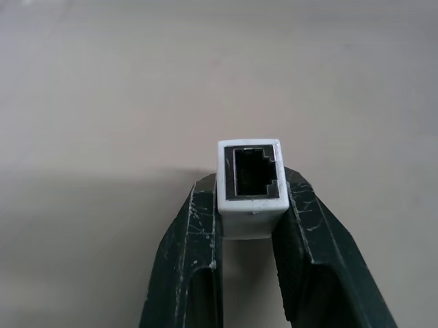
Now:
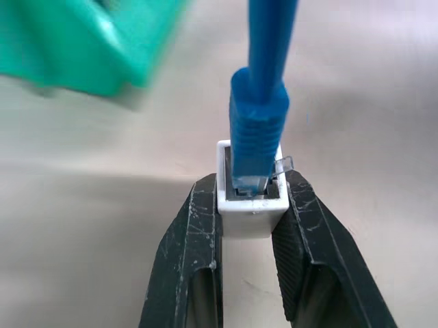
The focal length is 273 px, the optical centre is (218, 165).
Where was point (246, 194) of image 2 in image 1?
moved
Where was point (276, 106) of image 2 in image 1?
moved
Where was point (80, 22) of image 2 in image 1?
out of view
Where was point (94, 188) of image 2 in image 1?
out of view
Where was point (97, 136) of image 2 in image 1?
out of view
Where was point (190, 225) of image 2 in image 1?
on the gripper
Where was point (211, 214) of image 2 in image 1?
on the gripper
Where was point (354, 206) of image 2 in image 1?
out of view
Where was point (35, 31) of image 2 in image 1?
out of view
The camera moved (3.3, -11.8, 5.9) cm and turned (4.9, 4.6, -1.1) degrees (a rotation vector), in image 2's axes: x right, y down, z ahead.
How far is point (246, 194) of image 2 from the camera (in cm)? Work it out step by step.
In image 1: it moved, so can't triangulate
Estimated depth ≈ 7.3 cm
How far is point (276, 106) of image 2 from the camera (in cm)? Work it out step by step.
In image 1: it moved, so can't triangulate
Estimated depth ≈ 5.3 cm
